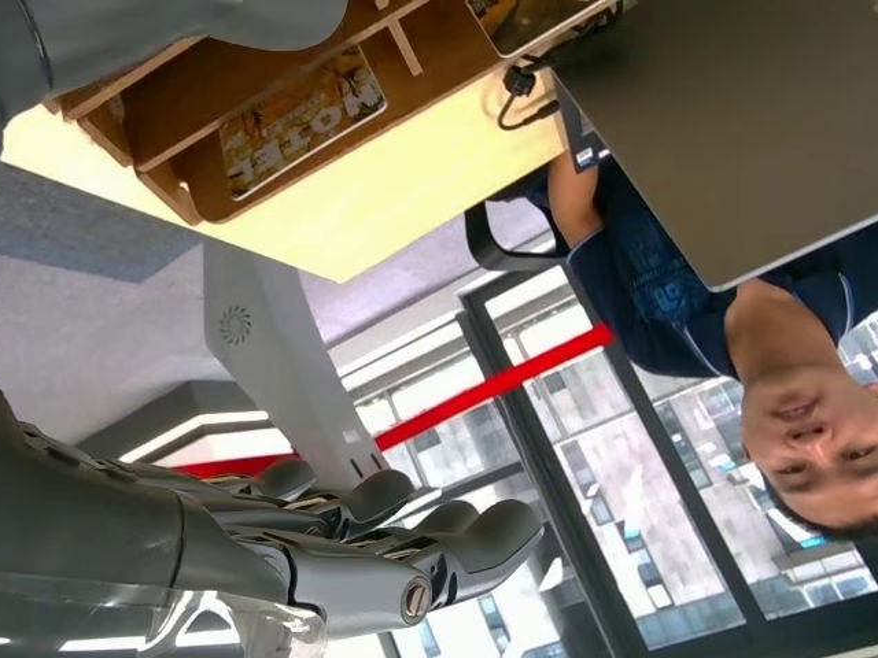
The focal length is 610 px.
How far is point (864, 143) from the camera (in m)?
0.308
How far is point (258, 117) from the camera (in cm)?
20.1
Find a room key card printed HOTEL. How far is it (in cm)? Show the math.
Position in the image: (332, 99)
Edge pixels: (225, 165), (374, 72)
Size in pixels = √((374 − 225)² + (165 − 72)²) = 176 px
Physical size ≈ 5.5 cm
Depth = focal length × physical size / size in pixels = 610 × 5.5 / 176 = 19.1 cm
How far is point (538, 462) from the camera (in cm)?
352.4
